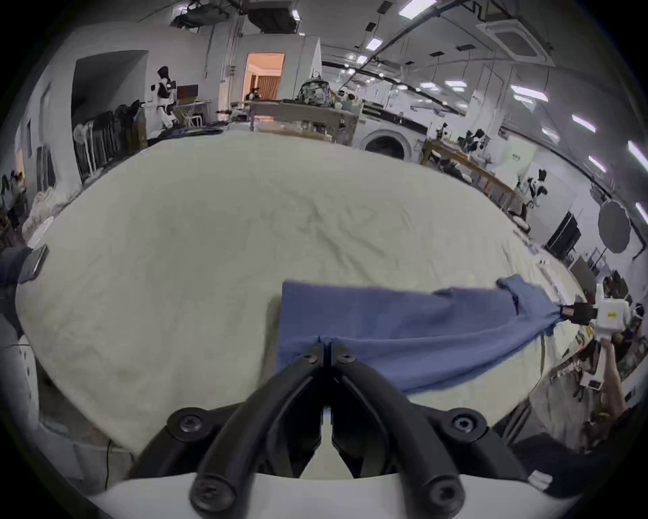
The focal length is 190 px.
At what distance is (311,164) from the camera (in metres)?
0.531

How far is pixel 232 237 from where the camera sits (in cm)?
25.6

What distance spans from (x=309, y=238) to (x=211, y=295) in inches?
6.30

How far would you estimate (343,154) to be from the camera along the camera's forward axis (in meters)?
0.725

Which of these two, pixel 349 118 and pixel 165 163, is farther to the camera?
pixel 349 118

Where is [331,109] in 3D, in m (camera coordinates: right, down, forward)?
(0.055, -1.180, 1.208)

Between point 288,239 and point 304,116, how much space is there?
1465mm

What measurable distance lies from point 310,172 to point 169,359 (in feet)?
1.618

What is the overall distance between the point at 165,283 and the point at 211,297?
0.222 feet

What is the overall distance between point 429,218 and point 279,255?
395mm

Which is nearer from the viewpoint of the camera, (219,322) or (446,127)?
(219,322)

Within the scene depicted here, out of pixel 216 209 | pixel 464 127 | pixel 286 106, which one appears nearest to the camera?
pixel 216 209

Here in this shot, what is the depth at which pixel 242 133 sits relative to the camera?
75.2 centimetres

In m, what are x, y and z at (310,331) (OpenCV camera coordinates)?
(-0.012, 0.062, 0.159)

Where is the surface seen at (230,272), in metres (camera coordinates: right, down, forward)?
(-0.114, 0.016, 0.216)

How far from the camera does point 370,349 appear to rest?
0.484 feet

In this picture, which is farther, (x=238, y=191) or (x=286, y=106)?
(x=286, y=106)

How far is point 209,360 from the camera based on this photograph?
144mm

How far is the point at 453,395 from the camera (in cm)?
15.4

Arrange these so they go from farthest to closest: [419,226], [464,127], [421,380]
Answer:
[464,127]
[419,226]
[421,380]

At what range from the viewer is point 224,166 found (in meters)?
0.418

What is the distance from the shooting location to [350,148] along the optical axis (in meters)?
0.865

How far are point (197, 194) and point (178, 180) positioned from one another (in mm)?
112
